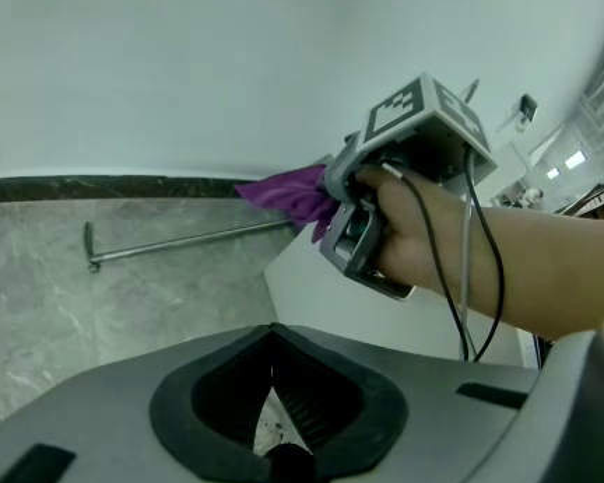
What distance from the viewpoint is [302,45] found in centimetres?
30.3

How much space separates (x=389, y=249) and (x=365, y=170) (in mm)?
64

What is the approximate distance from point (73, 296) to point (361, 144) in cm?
56.9

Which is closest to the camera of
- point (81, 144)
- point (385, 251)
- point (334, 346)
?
point (334, 346)

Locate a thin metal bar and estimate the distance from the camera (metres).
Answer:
[189,238], 0.500 metres

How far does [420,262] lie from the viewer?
0.139m

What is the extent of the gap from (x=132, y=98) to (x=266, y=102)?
0.887ft

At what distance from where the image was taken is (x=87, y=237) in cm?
34.0

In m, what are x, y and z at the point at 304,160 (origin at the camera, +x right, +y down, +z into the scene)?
(0.011, -0.255, 0.640)

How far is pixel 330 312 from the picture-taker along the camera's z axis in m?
0.413

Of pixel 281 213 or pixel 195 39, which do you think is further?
pixel 281 213

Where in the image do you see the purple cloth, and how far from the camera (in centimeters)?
(288,196), 29.1 centimeters

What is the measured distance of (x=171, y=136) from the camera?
36.2 centimetres

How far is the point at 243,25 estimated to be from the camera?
0.759 ft

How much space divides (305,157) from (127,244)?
0.558m

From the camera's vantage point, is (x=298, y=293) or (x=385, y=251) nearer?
(x=385, y=251)

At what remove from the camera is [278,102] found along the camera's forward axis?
0.407 meters

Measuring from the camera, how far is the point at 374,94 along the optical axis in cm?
48.9

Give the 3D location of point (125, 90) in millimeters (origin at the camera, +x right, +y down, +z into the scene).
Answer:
(-292, -255, 228)
